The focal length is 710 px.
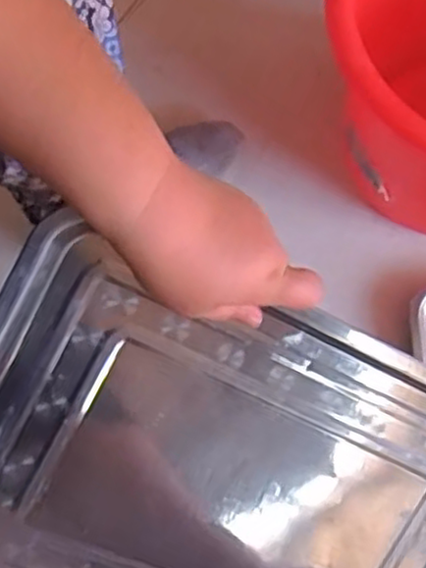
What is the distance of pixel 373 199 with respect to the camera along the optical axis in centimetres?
79.8

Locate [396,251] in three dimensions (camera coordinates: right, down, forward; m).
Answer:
(0.207, -0.037, 0.777)

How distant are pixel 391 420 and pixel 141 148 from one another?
10.06 inches

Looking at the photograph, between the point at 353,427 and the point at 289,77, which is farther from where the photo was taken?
the point at 289,77

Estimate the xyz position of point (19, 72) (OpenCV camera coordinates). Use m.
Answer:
(-0.087, -0.097, 0.331)

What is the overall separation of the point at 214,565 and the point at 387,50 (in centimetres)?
53.6

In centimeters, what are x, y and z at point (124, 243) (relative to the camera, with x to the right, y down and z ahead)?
(-4.4, -2.1, 36.7)

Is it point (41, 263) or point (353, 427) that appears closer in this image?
point (41, 263)

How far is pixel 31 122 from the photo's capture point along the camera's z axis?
0.338 meters

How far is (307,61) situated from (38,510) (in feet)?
2.067

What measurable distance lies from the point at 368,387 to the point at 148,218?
0.666ft

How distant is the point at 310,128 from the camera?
833mm

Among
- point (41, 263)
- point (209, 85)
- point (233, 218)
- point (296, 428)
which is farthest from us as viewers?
point (209, 85)

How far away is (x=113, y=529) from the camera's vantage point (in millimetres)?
480

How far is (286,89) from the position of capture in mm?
851

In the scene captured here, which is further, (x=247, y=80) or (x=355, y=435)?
(x=247, y=80)

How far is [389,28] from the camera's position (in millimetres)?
716

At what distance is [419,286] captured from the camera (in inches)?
29.83

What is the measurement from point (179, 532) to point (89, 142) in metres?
0.278

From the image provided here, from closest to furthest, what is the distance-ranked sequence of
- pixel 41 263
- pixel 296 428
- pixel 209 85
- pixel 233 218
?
pixel 233 218 → pixel 41 263 → pixel 296 428 → pixel 209 85

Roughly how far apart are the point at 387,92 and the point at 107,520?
1.224 feet

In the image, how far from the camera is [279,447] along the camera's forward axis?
47.8 centimetres

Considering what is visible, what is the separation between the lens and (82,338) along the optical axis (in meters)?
0.453
